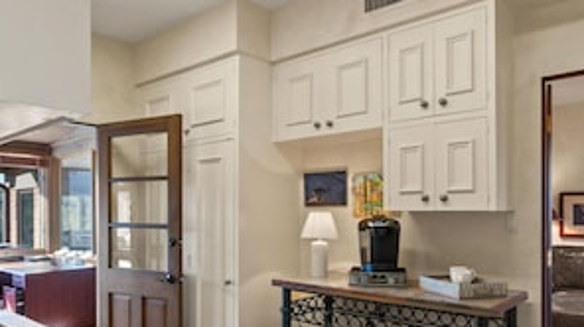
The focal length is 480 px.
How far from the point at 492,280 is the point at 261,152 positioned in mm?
1665

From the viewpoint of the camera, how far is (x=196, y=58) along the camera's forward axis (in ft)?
11.3

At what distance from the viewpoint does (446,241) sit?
2846mm

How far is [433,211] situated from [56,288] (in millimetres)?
4198

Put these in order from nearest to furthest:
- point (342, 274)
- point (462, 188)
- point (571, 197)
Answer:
point (462, 188) < point (342, 274) < point (571, 197)

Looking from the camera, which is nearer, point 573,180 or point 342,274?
point 342,274

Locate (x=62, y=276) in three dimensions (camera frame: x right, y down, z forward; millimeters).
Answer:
(-2527, 1264, 5070)

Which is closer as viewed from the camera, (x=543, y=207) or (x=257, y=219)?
(x=543, y=207)

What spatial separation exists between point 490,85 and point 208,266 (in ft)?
6.99

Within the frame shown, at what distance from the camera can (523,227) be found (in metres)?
2.57

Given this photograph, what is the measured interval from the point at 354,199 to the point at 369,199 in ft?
0.40

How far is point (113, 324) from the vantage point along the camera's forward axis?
3.55 metres

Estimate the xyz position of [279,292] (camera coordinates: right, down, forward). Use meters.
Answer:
(-0.09, 0.94, 3.35)

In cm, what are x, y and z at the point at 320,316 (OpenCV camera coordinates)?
(20, 108, 324)

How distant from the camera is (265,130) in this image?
3.36m

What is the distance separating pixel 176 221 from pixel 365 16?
1.81 meters

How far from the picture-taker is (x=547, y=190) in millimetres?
2563

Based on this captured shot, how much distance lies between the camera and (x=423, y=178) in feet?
8.60

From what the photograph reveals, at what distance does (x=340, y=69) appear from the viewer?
306 centimetres

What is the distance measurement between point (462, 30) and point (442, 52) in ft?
0.45

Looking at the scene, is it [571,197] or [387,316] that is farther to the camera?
[571,197]

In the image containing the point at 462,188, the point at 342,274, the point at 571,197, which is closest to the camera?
the point at 462,188

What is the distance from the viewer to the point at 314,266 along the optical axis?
10.0ft
